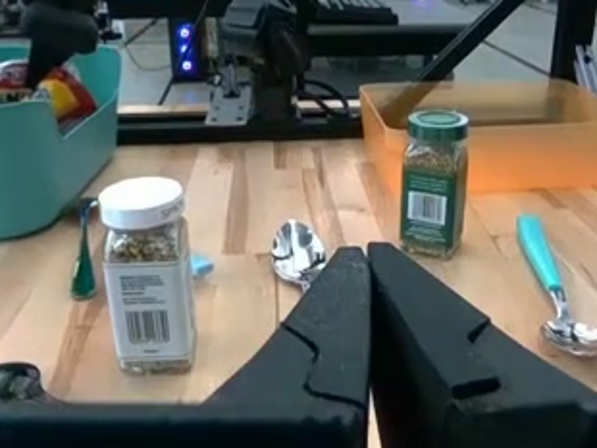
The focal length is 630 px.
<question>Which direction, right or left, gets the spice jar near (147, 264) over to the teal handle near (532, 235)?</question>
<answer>right</answer>
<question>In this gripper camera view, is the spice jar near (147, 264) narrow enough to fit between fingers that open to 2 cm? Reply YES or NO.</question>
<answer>NO.</answer>
